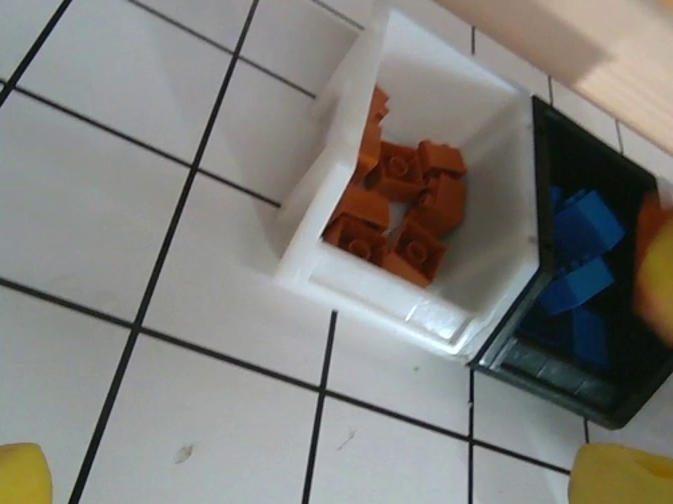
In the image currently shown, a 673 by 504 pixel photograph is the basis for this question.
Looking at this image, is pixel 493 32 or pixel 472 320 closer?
pixel 472 320

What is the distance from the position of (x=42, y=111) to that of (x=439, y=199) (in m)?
0.230

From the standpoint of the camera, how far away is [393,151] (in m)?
0.352

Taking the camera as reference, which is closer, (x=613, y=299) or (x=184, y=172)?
(x=184, y=172)

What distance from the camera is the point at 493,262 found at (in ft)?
0.973

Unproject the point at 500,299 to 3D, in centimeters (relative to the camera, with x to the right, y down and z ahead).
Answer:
(8.5, 2.5, 28.1)

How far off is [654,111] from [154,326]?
1.923ft

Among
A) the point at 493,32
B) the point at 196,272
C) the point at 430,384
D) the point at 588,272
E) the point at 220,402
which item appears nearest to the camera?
the point at 220,402

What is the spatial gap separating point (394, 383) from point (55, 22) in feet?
0.912

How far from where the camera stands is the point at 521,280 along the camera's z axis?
0.913 ft

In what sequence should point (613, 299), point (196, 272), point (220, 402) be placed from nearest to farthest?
point (220, 402), point (196, 272), point (613, 299)

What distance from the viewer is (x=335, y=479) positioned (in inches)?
10.03

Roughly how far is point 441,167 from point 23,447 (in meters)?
0.305

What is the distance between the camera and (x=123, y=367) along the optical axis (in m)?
0.227

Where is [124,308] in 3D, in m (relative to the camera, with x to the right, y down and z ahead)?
(-0.099, 0.026, 0.239)

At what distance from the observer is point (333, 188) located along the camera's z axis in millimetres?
243

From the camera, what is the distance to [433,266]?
0.321 meters

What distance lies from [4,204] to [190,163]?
0.097 m

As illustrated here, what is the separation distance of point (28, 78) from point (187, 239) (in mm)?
117

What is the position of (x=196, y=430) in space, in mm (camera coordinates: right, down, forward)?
(-63, 81, 231)

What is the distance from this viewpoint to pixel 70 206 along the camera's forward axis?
24.7 centimetres

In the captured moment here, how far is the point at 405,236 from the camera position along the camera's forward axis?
1.077 feet

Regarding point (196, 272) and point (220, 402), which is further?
point (196, 272)
